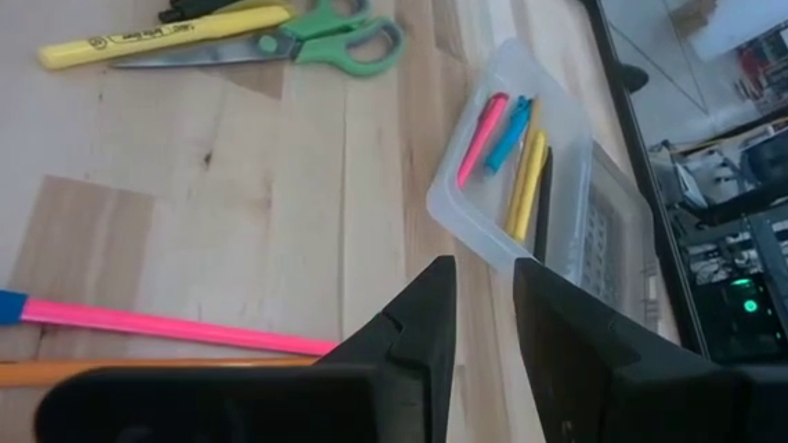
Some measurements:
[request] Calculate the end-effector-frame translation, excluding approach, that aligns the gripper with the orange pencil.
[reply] left by 14.9 centimeters, then down by 5.2 centimeters
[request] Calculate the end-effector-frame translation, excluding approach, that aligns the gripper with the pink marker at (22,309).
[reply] left by 15.4 centimeters, then down by 3.4 centimeters
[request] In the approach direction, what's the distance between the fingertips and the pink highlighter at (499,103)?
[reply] approx. 31.2 centimeters
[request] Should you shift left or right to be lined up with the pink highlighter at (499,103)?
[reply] right
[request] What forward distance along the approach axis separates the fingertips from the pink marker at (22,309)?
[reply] approx. 3.3 centimeters
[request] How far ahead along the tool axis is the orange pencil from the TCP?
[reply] approx. 2.3 centimeters
